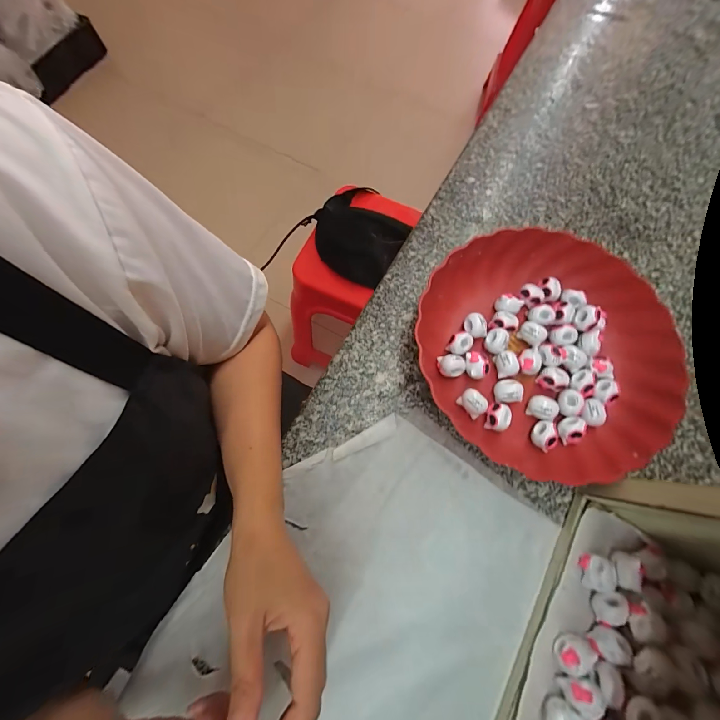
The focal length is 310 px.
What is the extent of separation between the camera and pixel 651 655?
0.704 feet

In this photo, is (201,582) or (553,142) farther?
(553,142)

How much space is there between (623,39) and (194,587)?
3.090ft

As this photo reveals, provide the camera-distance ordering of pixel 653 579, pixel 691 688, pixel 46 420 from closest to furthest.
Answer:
1. pixel 46 420
2. pixel 691 688
3. pixel 653 579

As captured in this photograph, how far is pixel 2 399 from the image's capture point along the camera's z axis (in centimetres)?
12.8

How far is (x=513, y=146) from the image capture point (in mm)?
420

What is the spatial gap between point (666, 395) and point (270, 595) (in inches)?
14.18

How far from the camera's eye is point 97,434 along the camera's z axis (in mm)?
165

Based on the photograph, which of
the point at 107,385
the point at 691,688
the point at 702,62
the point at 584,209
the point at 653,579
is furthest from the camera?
the point at 702,62

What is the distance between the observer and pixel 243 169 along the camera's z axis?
1.665 m

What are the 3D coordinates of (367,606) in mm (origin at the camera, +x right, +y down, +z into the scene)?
(7, 203, 255)

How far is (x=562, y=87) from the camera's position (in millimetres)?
460

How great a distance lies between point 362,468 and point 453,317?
18.1 centimetres

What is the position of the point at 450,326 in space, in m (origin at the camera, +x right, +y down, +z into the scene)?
(0.096, -0.036, 0.331)

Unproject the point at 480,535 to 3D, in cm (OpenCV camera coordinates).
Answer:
(10.4, 15.2, 27.0)

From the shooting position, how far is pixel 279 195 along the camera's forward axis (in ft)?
5.705

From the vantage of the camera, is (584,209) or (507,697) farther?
(584,209)

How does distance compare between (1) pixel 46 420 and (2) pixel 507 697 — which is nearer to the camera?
(1) pixel 46 420

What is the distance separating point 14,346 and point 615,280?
1.502ft

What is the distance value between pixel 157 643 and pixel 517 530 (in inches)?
12.20

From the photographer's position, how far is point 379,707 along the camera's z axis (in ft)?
0.791

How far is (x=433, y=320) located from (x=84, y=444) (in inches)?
11.29

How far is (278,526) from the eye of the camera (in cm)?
21.4
